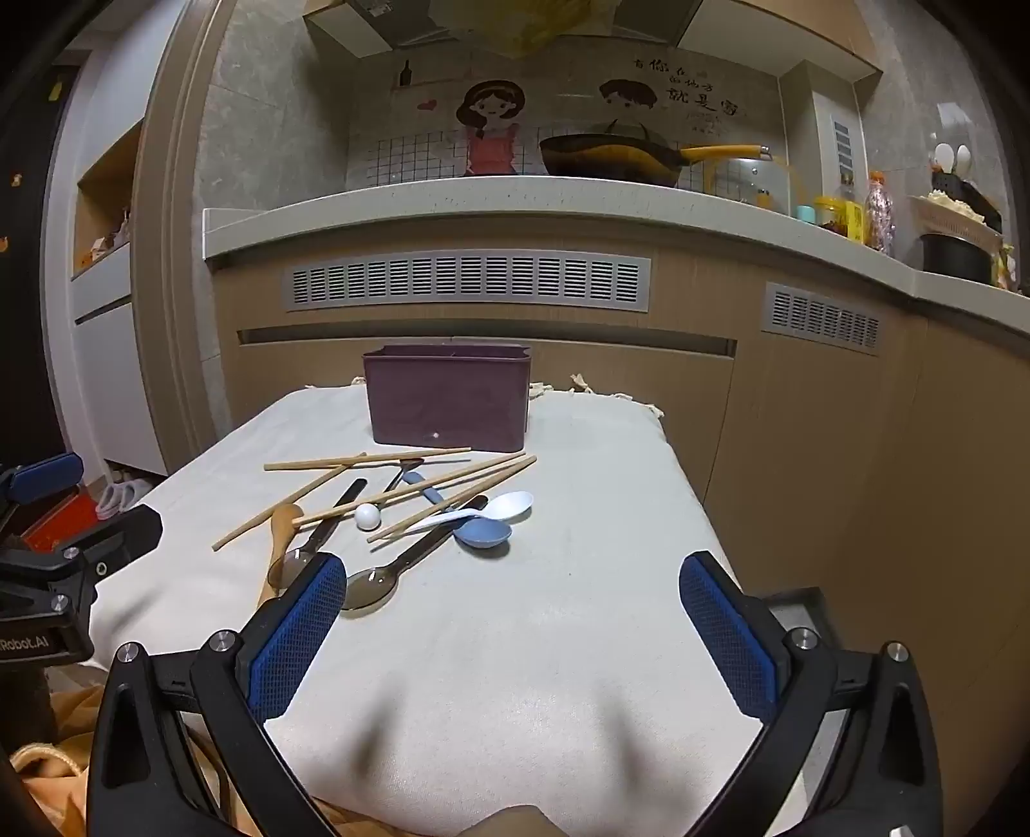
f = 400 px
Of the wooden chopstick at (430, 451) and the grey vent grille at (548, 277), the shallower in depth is the wooden chopstick.
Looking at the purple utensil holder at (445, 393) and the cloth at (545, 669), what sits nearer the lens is the cloth.
